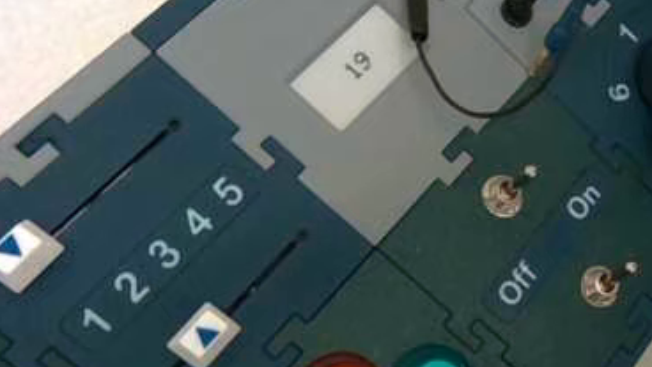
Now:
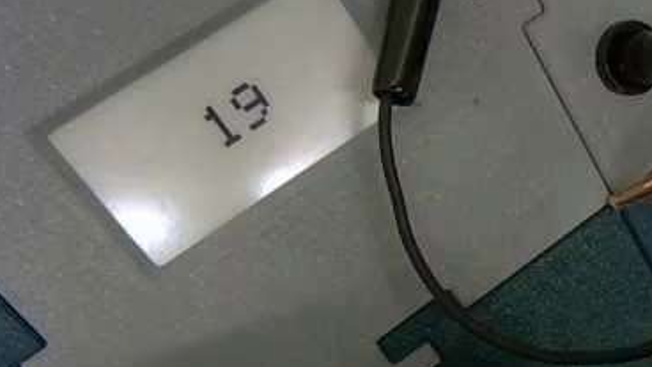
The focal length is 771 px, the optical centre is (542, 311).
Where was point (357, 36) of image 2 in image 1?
[397, 26]
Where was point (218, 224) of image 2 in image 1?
[361, 110]
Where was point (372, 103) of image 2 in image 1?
[413, 49]
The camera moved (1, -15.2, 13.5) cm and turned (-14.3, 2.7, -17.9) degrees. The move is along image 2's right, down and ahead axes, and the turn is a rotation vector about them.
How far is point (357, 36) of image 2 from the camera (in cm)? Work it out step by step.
Same point in image 1: (397, 26)
Lens distortion: small
Corrected for the turn = (397, 26) rotated by (14.3, -2.7, 17.9) degrees = (478, -265)
Disparity in y = -265 - 36 = -301 px
Pixels from centre = -265 - 311 = -576 px
Depth = (focal length * move down - pixels from centre * move ahead) / disparity = (771 * (-15.2) - (-576) * 13.5) / (-301) = (-11719.2 - (-7776)) / (-301) = -3943.2 / (-301) = 13.1 cm
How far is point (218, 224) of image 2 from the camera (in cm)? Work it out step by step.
Same point in image 1: (361, 110)
Lens distortion: small
Corrected for the turn = (361, 110) rotated by (14.3, -2.7, 17.9) degrees = (412, -176)
Disparity in y = -176 - 224 = -400 px
Pixels from centre = -176 - 311 = -487 px
Depth = (focal length * move down - pixels from centre * move ahead) / disparity = (771 * (-15.2) - (-487) * 13.5) / (-400) = (-11719.2 - (-6574.5)) / (-400) = -5144.7 / (-400) = 12.9 cm
